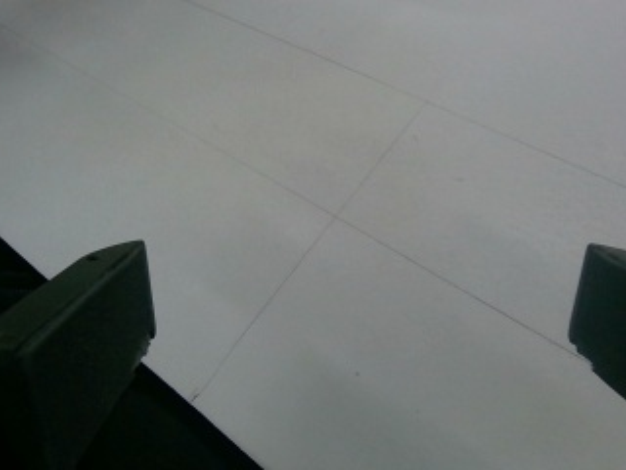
Measured from the camera, the spot at (623, 265) is 0.080 m away.
Seen from the camera, the spot at (341, 198) lies at a depth of 0.222 m.
From the viewpoint, the spot at (75, 204) is farther than the spot at (147, 331) by approximately 0.148 m.
From the lens, the spot at (468, 429) is about 0.168 m away.
Measured from the camera, the spot at (337, 126) is 0.245 m away.
The distance between the lens and the spot at (315, 378) is 0.183 m.
